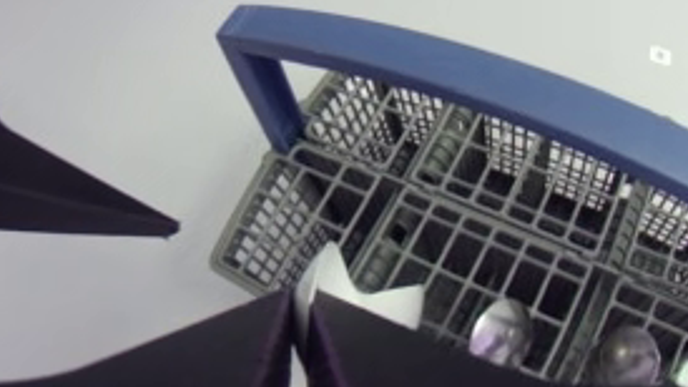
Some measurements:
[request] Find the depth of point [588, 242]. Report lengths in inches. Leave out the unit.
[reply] 8.6
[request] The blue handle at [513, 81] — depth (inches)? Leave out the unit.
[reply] 5.7
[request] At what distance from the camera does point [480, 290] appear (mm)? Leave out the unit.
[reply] 220
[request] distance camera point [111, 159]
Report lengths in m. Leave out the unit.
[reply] 0.461
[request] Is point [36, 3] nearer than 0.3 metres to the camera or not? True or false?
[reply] false
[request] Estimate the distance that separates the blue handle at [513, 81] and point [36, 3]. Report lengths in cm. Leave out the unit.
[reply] 67.2
